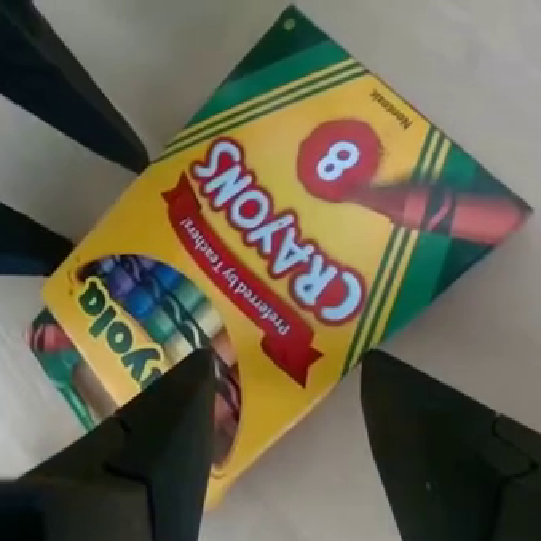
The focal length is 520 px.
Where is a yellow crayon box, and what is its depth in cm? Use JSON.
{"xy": [308, 213], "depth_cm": 10.9}
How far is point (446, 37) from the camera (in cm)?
11.9
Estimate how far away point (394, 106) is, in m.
0.106
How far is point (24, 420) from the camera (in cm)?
15.6
